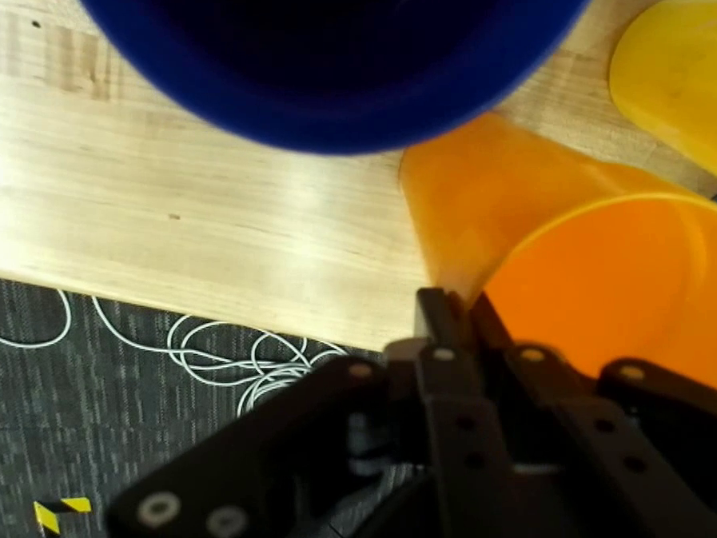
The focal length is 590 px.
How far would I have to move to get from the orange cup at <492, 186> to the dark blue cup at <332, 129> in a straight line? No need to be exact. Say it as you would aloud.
nine centimetres
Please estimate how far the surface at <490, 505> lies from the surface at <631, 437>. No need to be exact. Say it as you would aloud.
three centimetres
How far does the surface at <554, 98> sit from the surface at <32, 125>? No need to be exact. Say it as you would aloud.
twenty-four centimetres
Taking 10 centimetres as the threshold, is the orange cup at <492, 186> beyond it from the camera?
yes
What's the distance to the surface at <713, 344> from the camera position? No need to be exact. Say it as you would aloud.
eighteen centimetres
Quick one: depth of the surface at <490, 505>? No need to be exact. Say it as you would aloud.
eight centimetres
